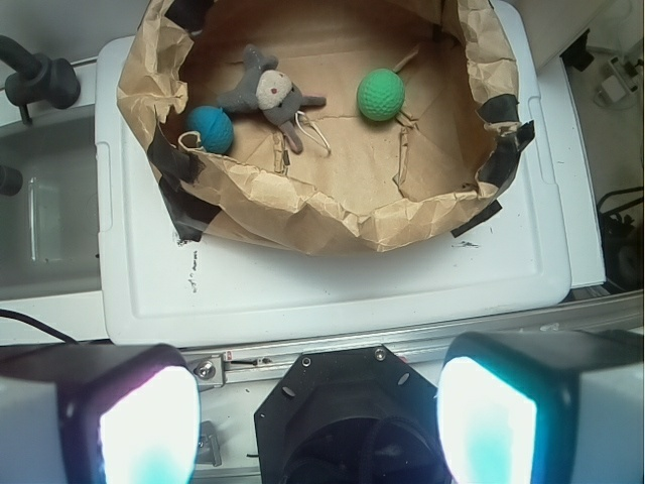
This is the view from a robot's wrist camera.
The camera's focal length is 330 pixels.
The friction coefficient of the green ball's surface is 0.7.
Input: What distance is the white lid seen at 303,292 from the camera at?
Output: 278 millimeters.
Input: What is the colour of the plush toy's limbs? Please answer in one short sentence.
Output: The plush toy's limbs are grey.
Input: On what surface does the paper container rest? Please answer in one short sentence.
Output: The paper container rests on a white plastic surface.
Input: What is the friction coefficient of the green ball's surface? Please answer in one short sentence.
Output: The friction coefficient of the green ball's surface is 0.7.
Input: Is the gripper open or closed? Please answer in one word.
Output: Open
Input: Is the green ball seen at 382,96 more distant from the camera than 400 millimeters? (yes/no)
Output: No.
